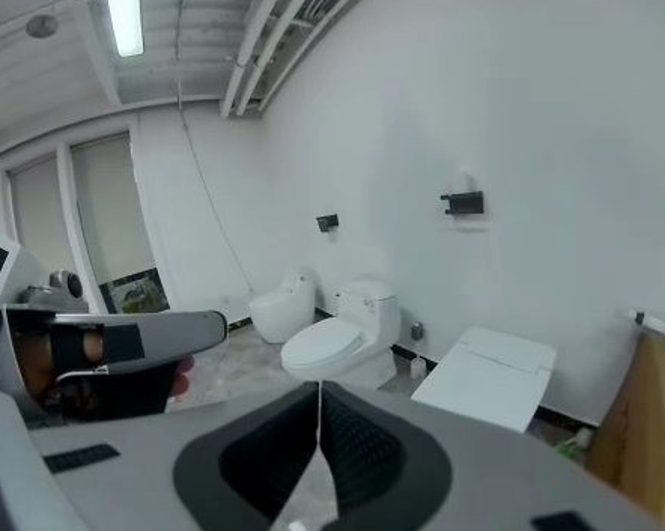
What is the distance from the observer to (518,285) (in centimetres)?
85.4

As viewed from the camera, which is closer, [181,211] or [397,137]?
[397,137]

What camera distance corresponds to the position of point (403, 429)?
2.56 inches

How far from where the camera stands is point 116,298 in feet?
6.425

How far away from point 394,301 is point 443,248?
0.397m

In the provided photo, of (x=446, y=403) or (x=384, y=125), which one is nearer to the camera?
(x=446, y=403)

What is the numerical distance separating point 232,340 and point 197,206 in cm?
156.0

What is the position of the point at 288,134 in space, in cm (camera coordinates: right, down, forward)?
(-43.7, -133.5, 211.2)

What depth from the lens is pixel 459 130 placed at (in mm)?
887

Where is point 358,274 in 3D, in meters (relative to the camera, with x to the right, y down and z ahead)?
(0.210, 0.072, 1.800)

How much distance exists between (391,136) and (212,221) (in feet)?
6.835

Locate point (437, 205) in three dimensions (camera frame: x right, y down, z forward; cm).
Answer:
(53.8, -31.1, 110.6)

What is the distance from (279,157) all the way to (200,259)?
1461 millimetres

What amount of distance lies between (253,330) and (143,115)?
110.66 inches

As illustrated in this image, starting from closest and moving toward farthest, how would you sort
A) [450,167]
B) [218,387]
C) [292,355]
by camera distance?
1. [450,167]
2. [292,355]
3. [218,387]

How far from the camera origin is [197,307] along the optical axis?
2.345 meters

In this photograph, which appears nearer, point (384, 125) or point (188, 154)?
point (384, 125)

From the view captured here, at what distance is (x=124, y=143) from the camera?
183.6cm

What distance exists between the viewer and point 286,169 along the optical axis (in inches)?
91.83

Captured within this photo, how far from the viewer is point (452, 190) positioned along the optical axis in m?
0.970

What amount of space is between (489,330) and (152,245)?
2.932m

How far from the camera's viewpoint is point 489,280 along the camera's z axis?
3.169 ft

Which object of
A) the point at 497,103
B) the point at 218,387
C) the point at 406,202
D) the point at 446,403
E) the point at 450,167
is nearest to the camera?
the point at 446,403
